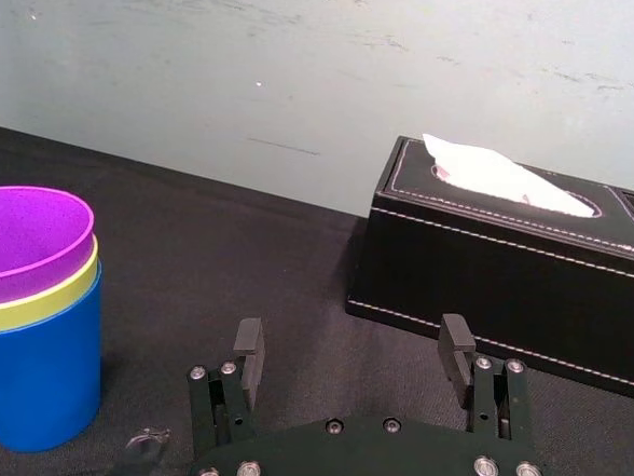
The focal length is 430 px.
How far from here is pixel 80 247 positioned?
5.98 inches

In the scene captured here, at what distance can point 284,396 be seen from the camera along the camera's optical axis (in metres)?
0.233

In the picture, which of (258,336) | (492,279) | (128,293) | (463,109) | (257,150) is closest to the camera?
(258,336)

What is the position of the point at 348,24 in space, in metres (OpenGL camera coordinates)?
(0.043, 0.290, -0.576)

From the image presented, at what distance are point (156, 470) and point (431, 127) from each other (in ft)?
1.814

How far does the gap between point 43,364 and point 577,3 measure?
0.624 m

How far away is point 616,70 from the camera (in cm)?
52.0

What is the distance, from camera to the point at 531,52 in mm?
534

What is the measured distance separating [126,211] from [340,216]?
0.634 feet

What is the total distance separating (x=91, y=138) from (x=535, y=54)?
741 mm

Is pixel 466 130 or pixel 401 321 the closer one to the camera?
pixel 401 321

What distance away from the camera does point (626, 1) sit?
0.485m

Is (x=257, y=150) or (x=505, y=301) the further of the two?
(x=257, y=150)

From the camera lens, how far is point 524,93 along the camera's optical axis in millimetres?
558

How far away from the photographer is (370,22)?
568mm

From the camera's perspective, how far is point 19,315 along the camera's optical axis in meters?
0.141

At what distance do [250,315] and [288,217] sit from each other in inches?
5.44

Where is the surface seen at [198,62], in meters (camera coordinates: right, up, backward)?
(-0.183, 0.272, -0.661)

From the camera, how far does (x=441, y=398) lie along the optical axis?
24.6cm

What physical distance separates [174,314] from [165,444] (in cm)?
9.0

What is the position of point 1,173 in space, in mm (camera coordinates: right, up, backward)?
(-292, 60, -395)

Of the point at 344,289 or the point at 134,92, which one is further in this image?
the point at 134,92

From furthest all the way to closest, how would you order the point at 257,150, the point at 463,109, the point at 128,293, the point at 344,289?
the point at 257,150, the point at 463,109, the point at 344,289, the point at 128,293
